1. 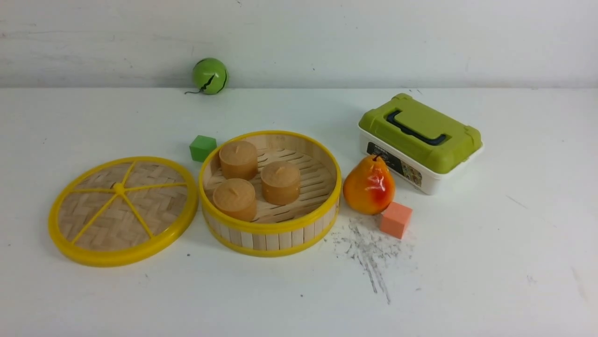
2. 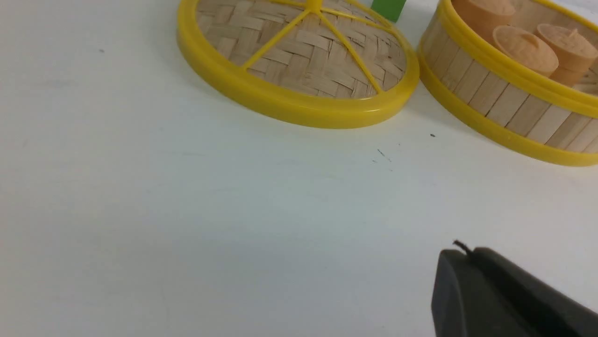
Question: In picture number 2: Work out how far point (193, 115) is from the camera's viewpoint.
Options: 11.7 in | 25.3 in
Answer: 11.7 in

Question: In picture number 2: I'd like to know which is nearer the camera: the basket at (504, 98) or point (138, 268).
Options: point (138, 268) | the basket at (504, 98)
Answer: point (138, 268)

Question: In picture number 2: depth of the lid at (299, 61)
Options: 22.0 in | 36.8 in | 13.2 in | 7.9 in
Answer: 13.2 in

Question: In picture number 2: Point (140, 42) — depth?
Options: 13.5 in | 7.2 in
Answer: 13.5 in

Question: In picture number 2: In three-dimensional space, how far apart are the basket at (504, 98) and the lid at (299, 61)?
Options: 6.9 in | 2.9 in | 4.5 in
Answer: 6.9 in

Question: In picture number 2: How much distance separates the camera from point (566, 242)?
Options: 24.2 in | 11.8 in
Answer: 11.8 in

